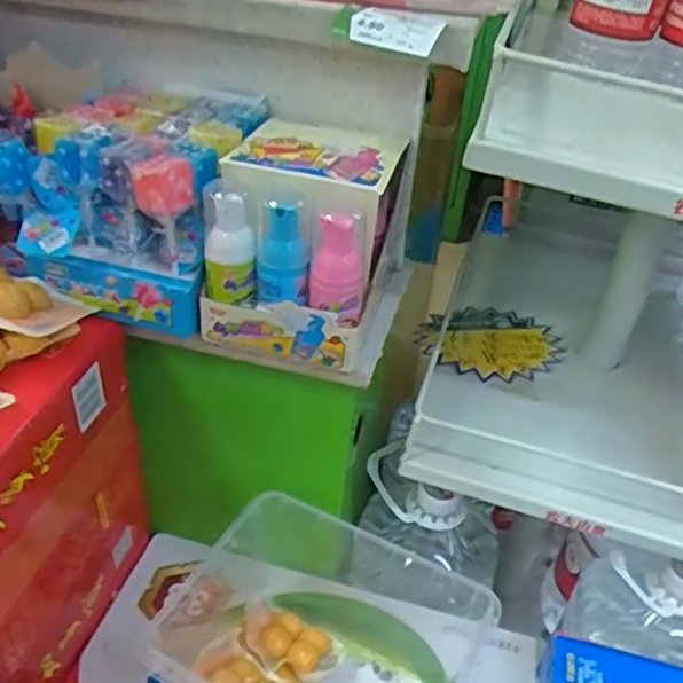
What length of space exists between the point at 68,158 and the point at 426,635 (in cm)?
46.2

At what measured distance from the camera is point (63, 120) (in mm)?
489

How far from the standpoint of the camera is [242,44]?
0.53 m

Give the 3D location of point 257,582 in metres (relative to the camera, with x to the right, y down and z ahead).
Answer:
(-0.072, 0.205, 0.611)

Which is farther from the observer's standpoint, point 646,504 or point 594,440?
point 594,440

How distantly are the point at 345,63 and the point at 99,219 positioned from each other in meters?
0.21

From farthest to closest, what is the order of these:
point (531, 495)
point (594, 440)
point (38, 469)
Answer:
point (594, 440)
point (531, 495)
point (38, 469)

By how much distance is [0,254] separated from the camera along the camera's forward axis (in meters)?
0.53

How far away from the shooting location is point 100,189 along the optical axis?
1.536 feet

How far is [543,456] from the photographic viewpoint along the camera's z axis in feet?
1.86

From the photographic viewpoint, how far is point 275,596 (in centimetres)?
61.2

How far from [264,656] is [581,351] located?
40.9 centimetres

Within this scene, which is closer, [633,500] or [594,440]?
[633,500]

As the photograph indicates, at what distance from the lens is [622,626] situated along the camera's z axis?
0.65m

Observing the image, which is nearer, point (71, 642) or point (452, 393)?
point (71, 642)

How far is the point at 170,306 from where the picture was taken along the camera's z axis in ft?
1.57

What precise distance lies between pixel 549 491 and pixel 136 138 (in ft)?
1.33

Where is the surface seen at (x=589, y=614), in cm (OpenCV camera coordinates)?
(23.3, 25.7, 67.5)

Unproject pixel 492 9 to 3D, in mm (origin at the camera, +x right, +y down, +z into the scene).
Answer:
(101, -222, 480)

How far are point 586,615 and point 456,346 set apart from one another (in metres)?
0.28

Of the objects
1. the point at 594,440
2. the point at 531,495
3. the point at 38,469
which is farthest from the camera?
the point at 594,440

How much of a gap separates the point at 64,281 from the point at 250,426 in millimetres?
187

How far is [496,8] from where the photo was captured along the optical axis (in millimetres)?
478
